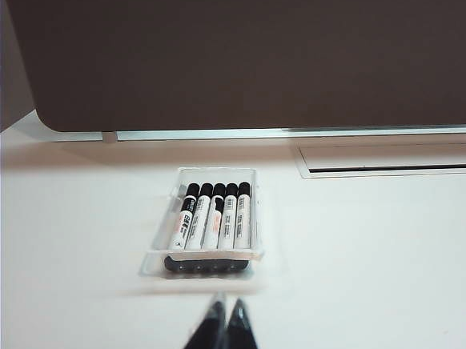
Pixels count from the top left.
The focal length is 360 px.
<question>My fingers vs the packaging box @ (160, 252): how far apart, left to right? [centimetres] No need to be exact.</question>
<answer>It comes to 8 centimeters left.</answer>
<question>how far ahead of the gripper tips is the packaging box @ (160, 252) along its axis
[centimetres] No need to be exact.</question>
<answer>The packaging box @ (160, 252): 18 centimeters.</answer>
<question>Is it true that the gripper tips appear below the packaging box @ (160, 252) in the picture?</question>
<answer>Yes.</answer>
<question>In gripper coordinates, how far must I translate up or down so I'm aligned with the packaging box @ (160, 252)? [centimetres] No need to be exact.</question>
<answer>Shift 14 centimeters down.</answer>
